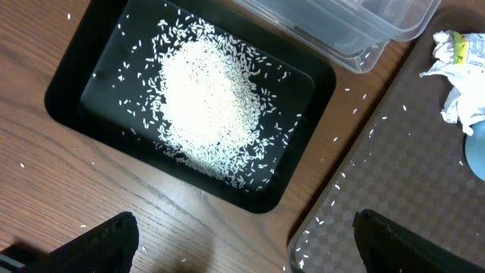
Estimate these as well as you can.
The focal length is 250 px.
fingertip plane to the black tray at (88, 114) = 0.200 m
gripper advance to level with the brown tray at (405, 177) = 0.195 m
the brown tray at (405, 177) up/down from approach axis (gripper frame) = down 0.116 m
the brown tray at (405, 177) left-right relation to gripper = right
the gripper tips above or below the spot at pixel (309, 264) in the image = above
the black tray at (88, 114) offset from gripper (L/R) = left 0.184 m
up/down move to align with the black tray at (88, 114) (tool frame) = down 0.031 m
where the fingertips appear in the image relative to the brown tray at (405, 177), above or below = below
